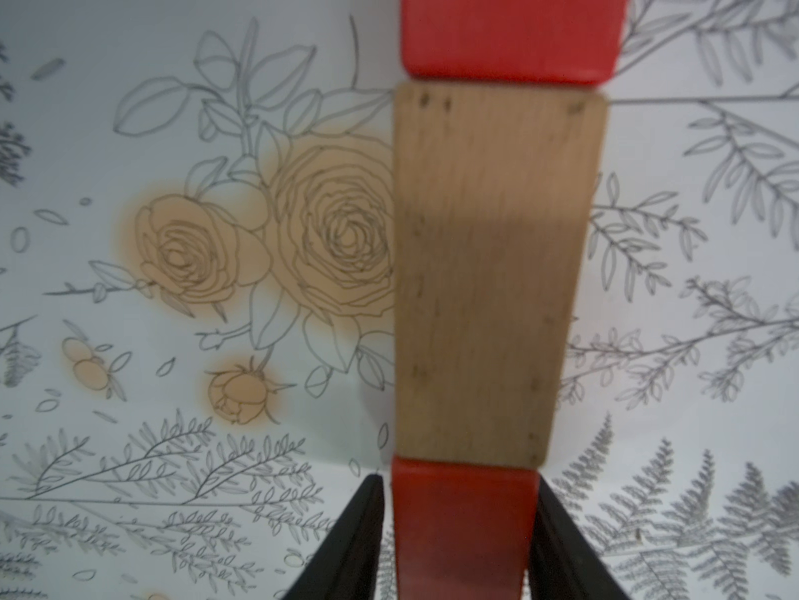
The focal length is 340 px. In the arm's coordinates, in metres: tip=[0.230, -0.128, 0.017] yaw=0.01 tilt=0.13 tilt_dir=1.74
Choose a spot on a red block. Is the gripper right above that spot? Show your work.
Red block: at (464, 509)
Spot straight below the gripper: (448, 488)
Offset right in the picture ≈ 0.004 m
Offset up in the picture ≈ 0.019 m (measured in the arm's xy plane; from this camera angle, the point appears below the landing spot)
Picture right, in the arm's axes = (cos(yaw), sin(yaw)) = (cos(0.01), sin(0.01)) = (1.000, 0.010)
Picture up, in the arm's axes = (-sin(yaw), cos(yaw)) = (-0.010, 1.000)
Move = offset right × picture right + offset up × picture up = 0.004 × (1.000, 0.010) + 0.019 × (-0.010, 1.000) = (0.004, 0.019) m
Target = tip + move = (0.230, -0.128) + (0.004, 0.019) = (0.234, -0.109) m
Distance to move = √(0.004² + 0.019²) = 0.019 m
Lined up (within 0.02 m)? 0.019 < 0.02, so yes
